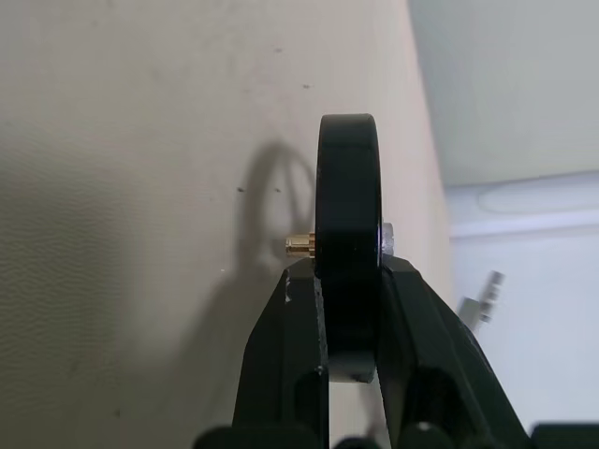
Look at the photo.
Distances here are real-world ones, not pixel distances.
> Checking: how far is the spot at 455,339 from the spot at 219,404?
0.060 m.
> Distance between the spot at 251,249 and the spot at 253,365 please
0.049 m.
> Depth check: which is nearer the camera, the spot at 455,339 or the spot at 251,249?
The spot at 455,339.
> How far does the camera sit from the spot at 168,333?
0.080 m.
> In this picture, how far from the camera is the spot at 163,125?
0.084 m.
> Report the depth value at the spot at 268,309.
0.077 m.
> Can you tell me whether the spot at 219,404 or the spot at 253,365 is closer to the camera?
The spot at 253,365.
